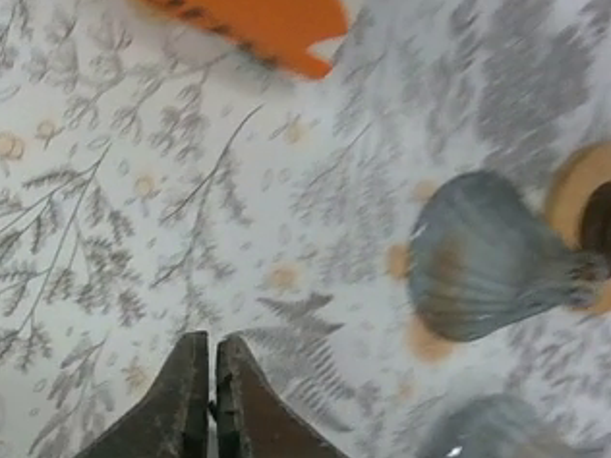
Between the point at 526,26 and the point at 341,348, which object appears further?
the point at 526,26

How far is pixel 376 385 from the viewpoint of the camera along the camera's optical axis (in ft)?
1.522

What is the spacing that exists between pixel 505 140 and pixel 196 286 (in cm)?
23.1

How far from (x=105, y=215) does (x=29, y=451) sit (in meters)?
0.119

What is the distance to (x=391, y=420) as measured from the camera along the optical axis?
474 mm

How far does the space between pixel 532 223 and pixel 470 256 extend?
5.7cm

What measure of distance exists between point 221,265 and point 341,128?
103 millimetres

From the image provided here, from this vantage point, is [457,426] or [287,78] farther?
[457,426]

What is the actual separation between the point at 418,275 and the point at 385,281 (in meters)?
0.024

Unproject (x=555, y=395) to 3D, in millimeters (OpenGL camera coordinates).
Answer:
(179, -120, -561)

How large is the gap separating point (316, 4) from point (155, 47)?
10.0 centimetres

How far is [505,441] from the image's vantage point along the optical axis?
0.466 metres

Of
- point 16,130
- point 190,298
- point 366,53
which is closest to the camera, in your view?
point 16,130

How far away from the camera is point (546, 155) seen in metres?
0.522

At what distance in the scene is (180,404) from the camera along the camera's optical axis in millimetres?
104

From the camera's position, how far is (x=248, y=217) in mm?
400

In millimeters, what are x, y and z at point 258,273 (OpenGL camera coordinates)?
(-26, -24, -407)

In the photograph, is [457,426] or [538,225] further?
[538,225]

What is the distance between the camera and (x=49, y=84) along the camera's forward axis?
33.4 cm

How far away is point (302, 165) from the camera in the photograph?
41.6cm

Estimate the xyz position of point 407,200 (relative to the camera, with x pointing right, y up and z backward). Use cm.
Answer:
(5.9, 1.7, -45.9)

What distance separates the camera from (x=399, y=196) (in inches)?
17.95

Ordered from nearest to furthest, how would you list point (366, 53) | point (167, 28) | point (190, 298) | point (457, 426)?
point (167, 28)
point (190, 298)
point (366, 53)
point (457, 426)
